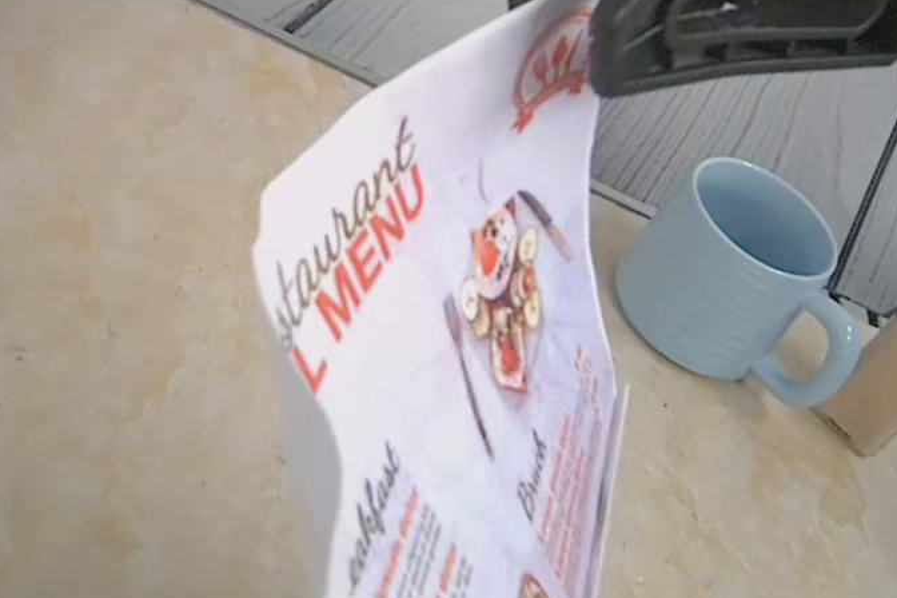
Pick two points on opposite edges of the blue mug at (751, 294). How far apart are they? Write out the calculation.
Real size: about 11.4 cm
Edges: (693, 370), (816, 211)
Size in pixels = sqrt((816 - 693)^2 + (370 - 211)^2) = 201 px
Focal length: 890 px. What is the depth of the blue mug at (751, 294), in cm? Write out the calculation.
Depth = focal length * real size / size in pixels = 890 * 11.4 / 201 = 50.5 cm
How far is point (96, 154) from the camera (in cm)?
51.8
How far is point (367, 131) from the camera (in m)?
0.11
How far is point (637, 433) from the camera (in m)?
0.49
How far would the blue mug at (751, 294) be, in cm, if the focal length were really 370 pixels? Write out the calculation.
Depth = focal length * real size / size in pixels = 370 * 11.4 / 201 = 21.0 cm
